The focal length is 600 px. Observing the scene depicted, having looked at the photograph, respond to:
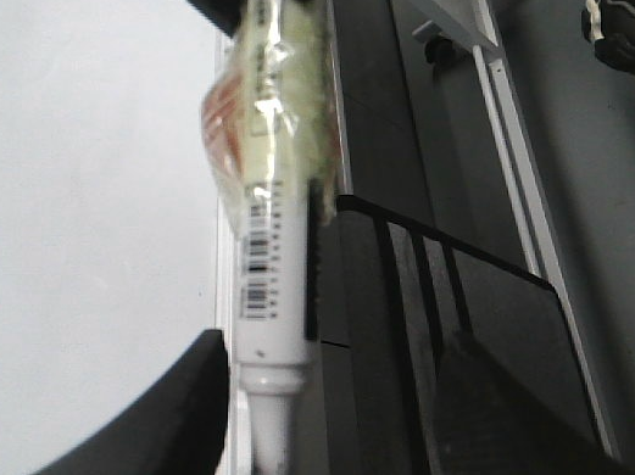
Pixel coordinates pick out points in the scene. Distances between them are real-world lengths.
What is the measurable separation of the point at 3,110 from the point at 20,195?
47 millimetres

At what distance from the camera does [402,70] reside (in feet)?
4.936

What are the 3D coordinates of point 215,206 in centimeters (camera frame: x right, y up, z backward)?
(-4.6, 1.4, -26.9)

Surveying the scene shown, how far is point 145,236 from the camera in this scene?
26.0 centimetres

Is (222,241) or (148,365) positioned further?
(222,241)

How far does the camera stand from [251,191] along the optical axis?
0.315 ft

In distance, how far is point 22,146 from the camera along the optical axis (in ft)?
0.893

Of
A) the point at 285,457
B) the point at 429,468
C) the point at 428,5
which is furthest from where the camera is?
the point at 428,5

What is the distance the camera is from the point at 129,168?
27.3 cm

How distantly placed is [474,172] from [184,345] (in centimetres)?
111.5

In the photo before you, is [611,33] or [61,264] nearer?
[61,264]

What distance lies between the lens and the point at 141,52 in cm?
30.1

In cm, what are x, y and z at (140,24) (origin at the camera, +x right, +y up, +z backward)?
(-9.1, 11.0, -30.9)

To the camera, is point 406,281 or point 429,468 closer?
point 429,468

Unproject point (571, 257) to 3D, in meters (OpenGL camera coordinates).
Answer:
(0.465, -0.036, -1.098)

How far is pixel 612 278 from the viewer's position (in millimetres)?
1035

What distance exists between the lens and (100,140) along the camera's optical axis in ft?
0.911

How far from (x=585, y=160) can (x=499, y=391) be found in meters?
1.160

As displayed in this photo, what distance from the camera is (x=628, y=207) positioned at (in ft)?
3.438

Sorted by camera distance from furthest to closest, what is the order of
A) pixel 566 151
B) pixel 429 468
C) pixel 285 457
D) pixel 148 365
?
pixel 566 151 → pixel 429 468 → pixel 148 365 → pixel 285 457

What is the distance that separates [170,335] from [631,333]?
94.5cm

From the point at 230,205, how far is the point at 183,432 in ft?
0.119
